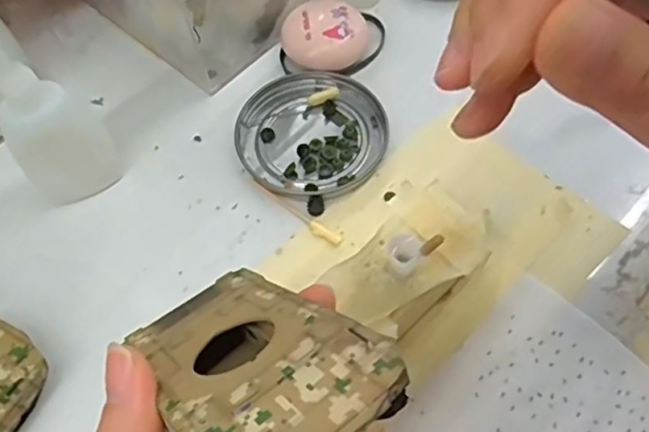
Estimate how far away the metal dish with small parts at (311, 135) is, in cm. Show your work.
Endpoints: (233, 135), (388, 135)
Actual size ≈ 8.3 cm
Size in the image = 388 − 233 = 155 px
Focal length ≈ 620 px
Depth = focal length × actual size / size in the image = 620 × 8.3 / 155 = 33.2 cm
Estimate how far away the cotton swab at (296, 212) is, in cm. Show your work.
Endpoints: (256, 182), (341, 243)
Actual size ≈ 5.2 cm
Size in the image = √((341 − 256)² + (243 − 182)²) = 105 px
Depth = focal length × actual size / size in the image = 620 × 5.2 / 105 = 30.7 cm
